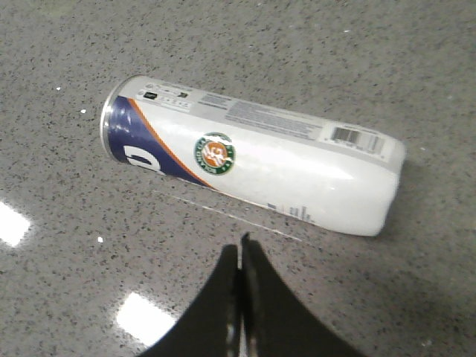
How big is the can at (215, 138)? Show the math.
True span: about 20.3 cm
Endpoints: (104, 105), (395, 192)
Span in the image = sqrt((395 - 104)^2 + (192 - 105)^2) = 304 px
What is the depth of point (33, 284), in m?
0.31
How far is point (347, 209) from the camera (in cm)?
21.8
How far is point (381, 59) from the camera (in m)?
0.33
